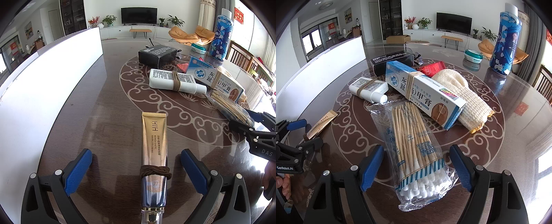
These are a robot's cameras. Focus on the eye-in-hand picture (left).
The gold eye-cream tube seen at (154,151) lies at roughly 10.0 centimeters from the camera.
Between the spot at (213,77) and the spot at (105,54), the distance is 30.8 centimeters.
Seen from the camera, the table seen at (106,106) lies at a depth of 15.4 centimeters.
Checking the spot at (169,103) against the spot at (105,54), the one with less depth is the spot at (169,103).
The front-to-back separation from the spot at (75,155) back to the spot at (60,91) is 3.6 centimeters.
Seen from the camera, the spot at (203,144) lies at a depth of 11.7 centimeters.
